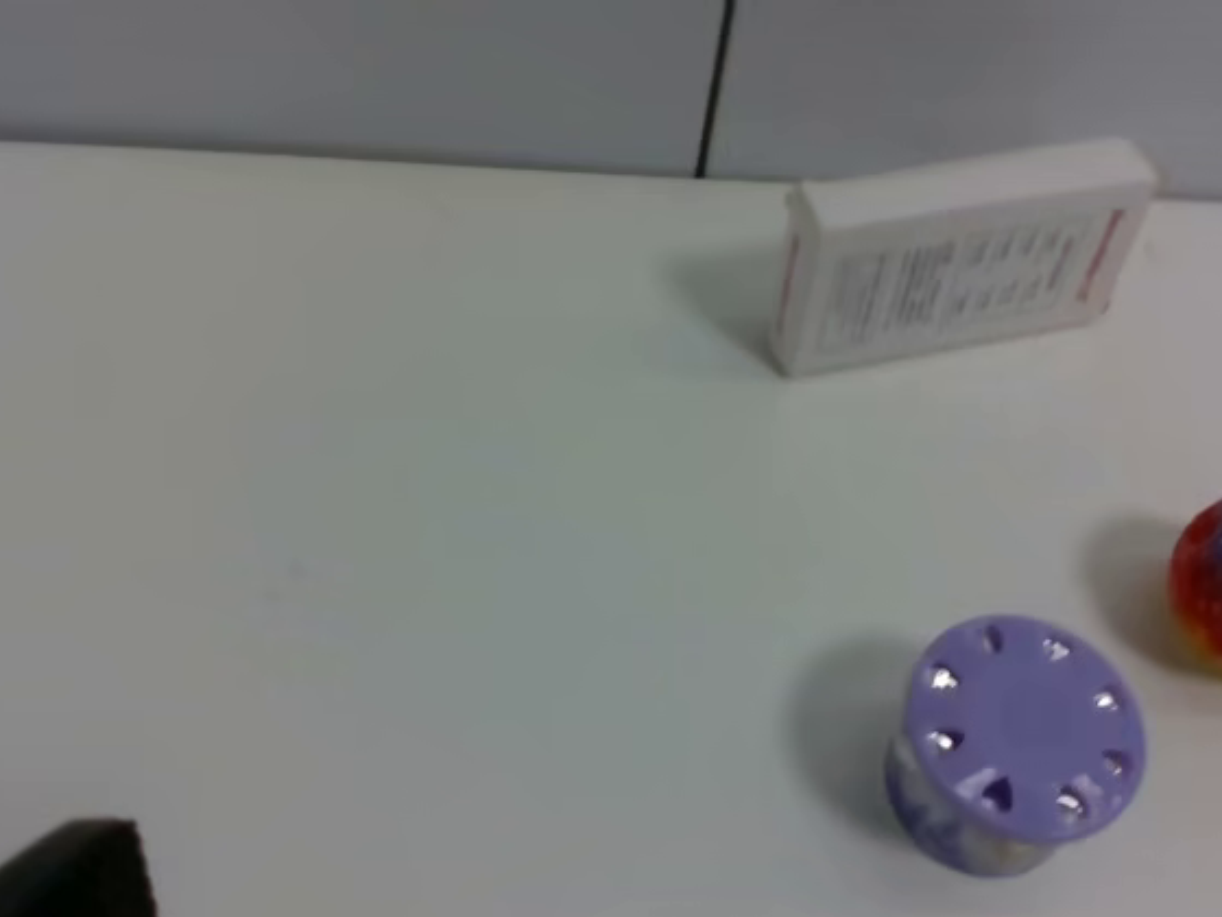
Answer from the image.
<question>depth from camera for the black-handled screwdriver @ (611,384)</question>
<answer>Can't see any black-handled screwdriver</answer>
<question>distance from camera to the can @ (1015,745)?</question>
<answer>39.5 centimetres</answer>
